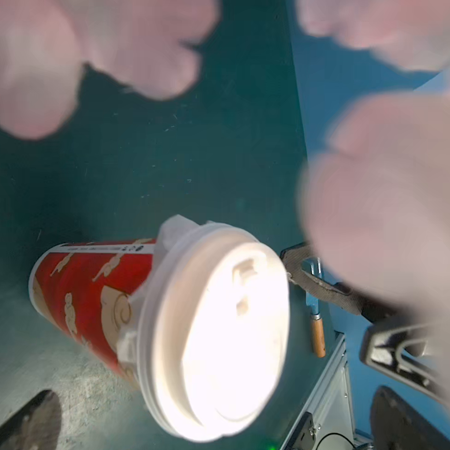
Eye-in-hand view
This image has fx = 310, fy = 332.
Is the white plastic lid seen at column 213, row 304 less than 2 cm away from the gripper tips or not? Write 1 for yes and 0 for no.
0
